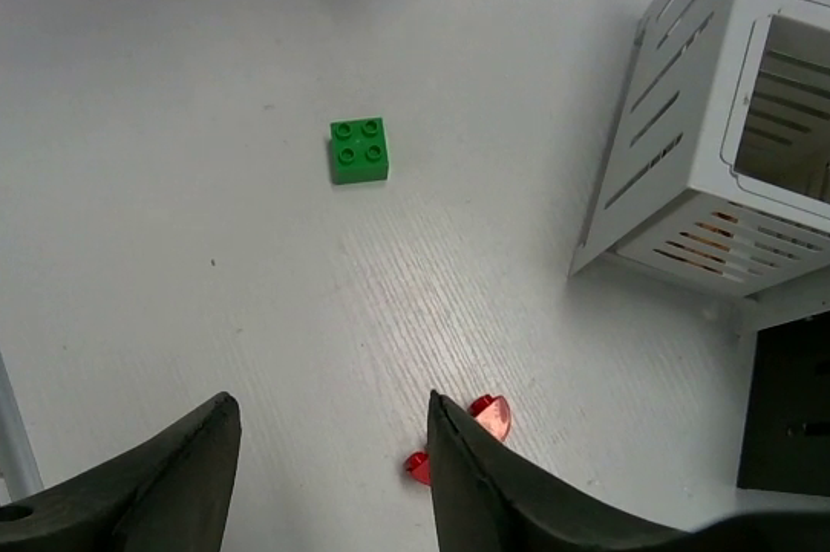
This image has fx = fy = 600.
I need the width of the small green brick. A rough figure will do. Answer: 31 mm
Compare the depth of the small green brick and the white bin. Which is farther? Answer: the small green brick
